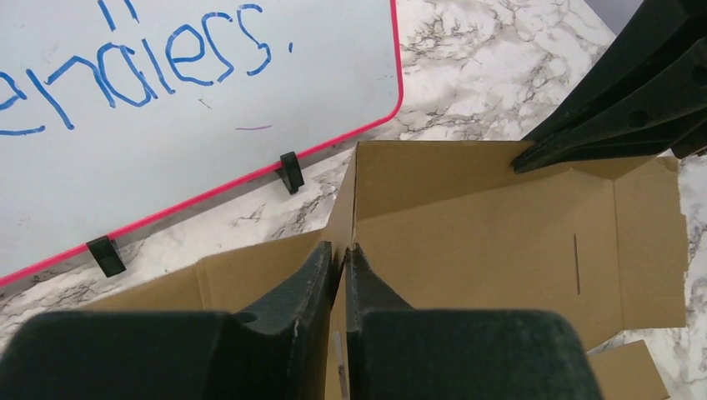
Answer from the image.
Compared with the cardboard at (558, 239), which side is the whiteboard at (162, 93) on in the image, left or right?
left
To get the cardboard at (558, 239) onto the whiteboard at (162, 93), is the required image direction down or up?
up
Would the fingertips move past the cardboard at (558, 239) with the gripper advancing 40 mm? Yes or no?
no
